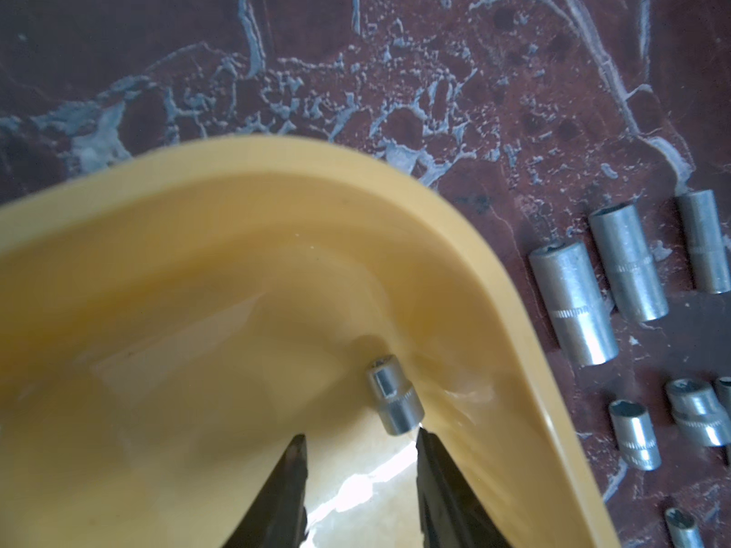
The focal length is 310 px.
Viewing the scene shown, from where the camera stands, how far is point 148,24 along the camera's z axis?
104 millimetres

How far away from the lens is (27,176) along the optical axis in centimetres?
9.7

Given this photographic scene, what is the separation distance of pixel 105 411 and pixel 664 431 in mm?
241

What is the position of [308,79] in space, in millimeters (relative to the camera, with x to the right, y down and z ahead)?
(-22, -68, 115)

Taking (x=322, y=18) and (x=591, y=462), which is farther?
(x=591, y=462)

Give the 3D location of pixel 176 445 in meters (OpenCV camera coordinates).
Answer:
(-0.062, 0.053, 0.101)

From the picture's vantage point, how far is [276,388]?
0.353 ft

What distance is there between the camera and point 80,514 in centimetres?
9.6

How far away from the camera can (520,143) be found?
5.28 inches

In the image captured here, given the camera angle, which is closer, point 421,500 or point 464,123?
point 421,500

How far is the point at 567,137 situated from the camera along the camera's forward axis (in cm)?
13.9

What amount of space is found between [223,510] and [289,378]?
47mm

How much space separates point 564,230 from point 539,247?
0.061 feet

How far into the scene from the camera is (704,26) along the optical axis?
0.15 meters

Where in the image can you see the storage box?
(219, 200)

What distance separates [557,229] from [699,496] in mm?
153

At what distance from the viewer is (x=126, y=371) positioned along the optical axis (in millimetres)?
97

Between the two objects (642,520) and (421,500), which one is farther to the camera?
(642,520)
